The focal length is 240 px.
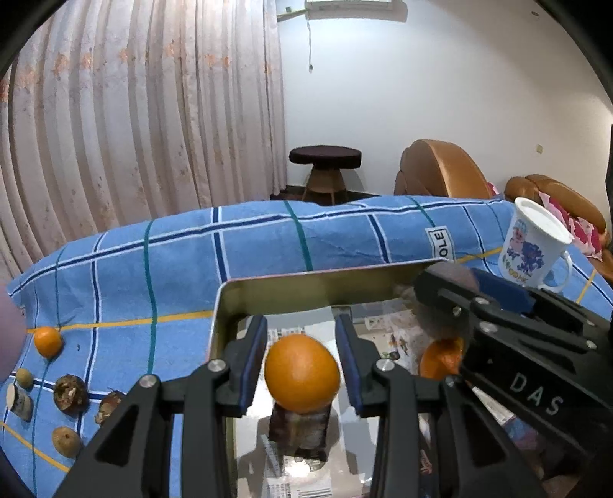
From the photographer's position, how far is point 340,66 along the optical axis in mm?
1621

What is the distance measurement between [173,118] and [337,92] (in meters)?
1.636

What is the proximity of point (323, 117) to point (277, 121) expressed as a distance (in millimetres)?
460

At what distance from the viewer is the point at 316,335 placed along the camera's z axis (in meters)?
0.180

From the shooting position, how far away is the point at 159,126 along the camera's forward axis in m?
0.870

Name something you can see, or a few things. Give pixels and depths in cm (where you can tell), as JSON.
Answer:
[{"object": "round orange mandarin", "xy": [302, 372], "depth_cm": 8.3}, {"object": "shiny gold-rimmed metal tray", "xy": [268, 291], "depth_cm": 17.7}, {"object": "blue checked cloth", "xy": [184, 264], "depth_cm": 20.0}, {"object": "greenish fruit", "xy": [24, 377]}]

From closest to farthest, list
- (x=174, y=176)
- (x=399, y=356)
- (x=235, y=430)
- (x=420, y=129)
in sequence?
(x=235, y=430)
(x=399, y=356)
(x=174, y=176)
(x=420, y=129)

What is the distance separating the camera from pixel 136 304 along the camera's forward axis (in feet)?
0.615

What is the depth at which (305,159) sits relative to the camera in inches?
67.63

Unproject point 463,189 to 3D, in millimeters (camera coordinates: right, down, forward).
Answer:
(758, -338, 858)

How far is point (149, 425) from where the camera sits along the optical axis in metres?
0.043

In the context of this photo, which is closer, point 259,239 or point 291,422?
point 291,422

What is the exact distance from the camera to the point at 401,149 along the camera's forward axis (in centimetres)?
196.7

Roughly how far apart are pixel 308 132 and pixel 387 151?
31.82 inches

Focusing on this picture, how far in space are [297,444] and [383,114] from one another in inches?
95.35

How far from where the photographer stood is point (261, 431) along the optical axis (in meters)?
0.117

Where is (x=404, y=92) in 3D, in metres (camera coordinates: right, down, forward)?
(0.981, -1.601, 1.612)

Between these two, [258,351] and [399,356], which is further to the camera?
[399,356]
